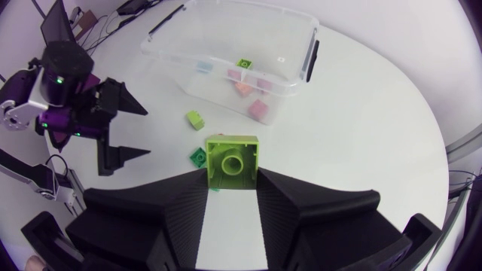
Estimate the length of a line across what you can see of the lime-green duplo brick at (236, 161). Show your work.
Physical size ≈ 3.0 cm
Endpoints: (207, 161), (257, 162)
Size in pixels = √((257 − 207)² + (162 − 161)²) = 50 px
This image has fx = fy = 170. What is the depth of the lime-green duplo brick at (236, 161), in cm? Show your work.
Depth = focal length × physical size / size in pixels = 170 × 3.0 / 50 = 10.2 cm
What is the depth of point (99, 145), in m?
0.207
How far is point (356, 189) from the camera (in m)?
0.276
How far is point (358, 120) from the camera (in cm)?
33.2
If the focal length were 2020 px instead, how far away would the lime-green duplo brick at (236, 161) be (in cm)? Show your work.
Depth = focal length × physical size / size in pixels = 2020 × 3.0 / 50 = 121.2 cm
